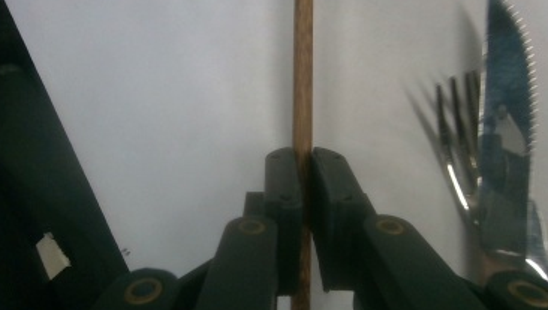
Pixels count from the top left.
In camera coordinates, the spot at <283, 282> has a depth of 7 cm.
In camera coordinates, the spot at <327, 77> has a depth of 12 cm.
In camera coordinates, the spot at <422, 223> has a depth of 12 cm.
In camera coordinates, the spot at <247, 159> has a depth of 12 cm.
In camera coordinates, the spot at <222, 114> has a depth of 12 cm.
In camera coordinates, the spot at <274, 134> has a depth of 12 cm.
